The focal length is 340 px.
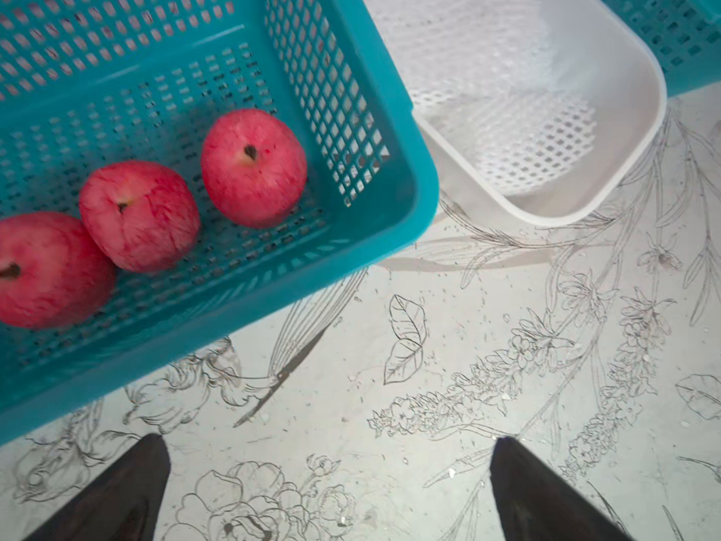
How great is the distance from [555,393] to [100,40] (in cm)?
44.0

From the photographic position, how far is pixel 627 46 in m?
0.26

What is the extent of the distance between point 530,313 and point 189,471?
11.35 inches

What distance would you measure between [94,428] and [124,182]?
6.72 inches

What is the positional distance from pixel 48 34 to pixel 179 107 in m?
0.09

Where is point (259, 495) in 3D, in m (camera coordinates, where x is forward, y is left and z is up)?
(0.247, 0.075, -0.153)

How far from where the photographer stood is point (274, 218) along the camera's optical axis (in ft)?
0.75

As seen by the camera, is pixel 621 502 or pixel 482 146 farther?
pixel 621 502

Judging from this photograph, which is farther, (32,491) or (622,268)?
(622,268)

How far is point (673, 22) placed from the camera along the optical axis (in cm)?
25.3

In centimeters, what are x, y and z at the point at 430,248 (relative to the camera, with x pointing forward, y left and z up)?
(28.9, -5.6, 1.8)

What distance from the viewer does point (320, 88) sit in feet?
0.78

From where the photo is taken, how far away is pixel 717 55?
0.806 ft

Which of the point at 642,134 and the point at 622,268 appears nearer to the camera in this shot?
the point at 642,134

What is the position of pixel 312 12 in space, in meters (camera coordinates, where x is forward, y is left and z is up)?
(0.211, 0.031, 0.154)

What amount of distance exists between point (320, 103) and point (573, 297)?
252 mm

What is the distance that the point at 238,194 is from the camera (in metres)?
0.21

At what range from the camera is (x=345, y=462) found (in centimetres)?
25.9

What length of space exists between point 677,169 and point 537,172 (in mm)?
171

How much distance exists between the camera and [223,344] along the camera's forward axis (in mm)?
256

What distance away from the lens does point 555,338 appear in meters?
0.29

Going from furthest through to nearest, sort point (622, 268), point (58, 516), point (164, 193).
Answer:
1. point (622, 268)
2. point (164, 193)
3. point (58, 516)

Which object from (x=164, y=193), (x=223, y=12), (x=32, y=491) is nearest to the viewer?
(x=164, y=193)
